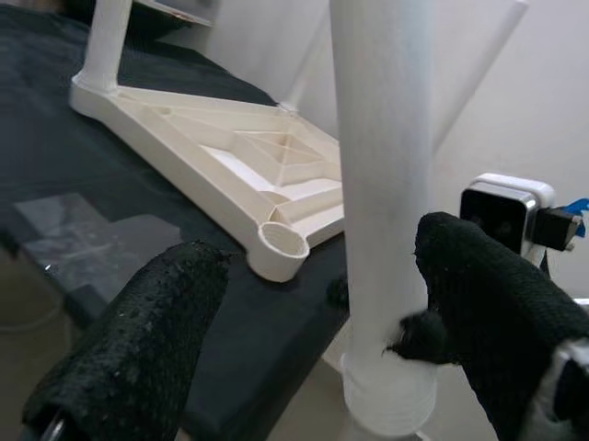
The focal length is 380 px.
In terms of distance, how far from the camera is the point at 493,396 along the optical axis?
69 mm

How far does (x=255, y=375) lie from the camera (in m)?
0.30

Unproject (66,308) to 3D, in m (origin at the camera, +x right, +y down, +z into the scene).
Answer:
(-0.181, 0.066, 0.288)

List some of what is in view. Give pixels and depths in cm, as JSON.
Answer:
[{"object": "leg", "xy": [382, 185], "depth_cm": 16.7}]

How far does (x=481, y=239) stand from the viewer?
0.268 feet

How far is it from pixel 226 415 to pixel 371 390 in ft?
0.39

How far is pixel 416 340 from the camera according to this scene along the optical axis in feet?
0.61

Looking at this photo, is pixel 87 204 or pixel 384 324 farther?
pixel 87 204

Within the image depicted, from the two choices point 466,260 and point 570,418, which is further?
point 466,260

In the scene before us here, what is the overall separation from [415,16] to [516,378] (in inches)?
5.55

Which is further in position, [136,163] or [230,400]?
[136,163]

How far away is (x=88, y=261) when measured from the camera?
1.011 feet

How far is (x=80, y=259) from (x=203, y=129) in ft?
1.04

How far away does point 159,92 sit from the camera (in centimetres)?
55.0

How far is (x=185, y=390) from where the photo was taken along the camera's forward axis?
0.07 metres

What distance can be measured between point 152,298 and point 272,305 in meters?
0.32

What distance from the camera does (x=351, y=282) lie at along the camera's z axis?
0.19 meters

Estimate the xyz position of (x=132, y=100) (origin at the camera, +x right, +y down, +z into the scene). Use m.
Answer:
(-0.229, -0.168, 0.508)
